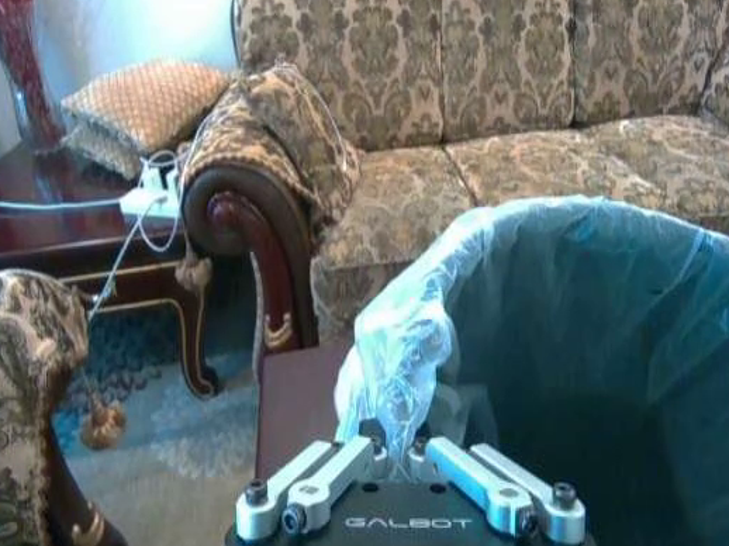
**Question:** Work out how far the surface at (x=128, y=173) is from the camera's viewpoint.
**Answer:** 1.499 m.

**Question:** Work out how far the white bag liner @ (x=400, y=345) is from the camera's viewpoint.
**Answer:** 0.180 m.

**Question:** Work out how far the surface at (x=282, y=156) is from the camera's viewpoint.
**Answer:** 1.302 m.

